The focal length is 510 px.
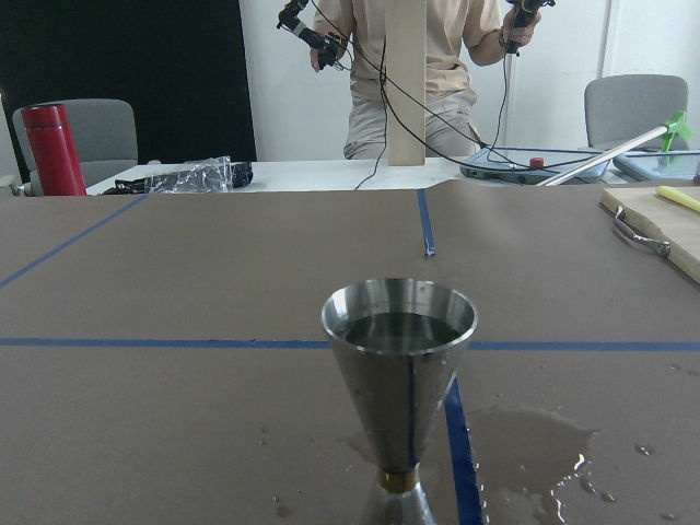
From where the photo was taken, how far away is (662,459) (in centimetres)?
24.7

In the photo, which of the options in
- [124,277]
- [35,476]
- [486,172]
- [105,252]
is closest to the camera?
[35,476]

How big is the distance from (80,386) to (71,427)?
1.62 inches

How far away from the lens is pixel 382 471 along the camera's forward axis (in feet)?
0.574

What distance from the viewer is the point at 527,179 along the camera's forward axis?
42.51 inches

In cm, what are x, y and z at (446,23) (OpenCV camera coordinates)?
(29.7, -74.8, 157.2)

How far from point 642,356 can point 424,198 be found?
385mm

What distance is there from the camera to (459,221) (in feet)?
1.911

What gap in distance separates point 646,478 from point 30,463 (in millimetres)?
309

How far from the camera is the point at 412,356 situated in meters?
0.135

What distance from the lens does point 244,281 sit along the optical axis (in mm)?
461

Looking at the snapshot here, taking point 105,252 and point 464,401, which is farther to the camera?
point 105,252

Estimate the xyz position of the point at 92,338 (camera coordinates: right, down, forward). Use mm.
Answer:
(-193, 55, 380)

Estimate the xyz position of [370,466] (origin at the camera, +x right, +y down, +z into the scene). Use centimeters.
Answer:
(1.0, 10.0, 25.3)

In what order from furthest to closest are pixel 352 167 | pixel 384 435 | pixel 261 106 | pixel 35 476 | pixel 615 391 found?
pixel 261 106 → pixel 352 167 → pixel 615 391 → pixel 35 476 → pixel 384 435

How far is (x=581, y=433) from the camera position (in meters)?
0.266

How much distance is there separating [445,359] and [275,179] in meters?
1.143

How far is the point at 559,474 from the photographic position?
24.3 cm

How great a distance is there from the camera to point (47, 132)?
798mm

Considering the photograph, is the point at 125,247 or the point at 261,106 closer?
the point at 125,247

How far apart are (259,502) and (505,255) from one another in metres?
0.336

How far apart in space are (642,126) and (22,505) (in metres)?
2.354

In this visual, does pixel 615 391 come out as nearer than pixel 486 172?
Yes
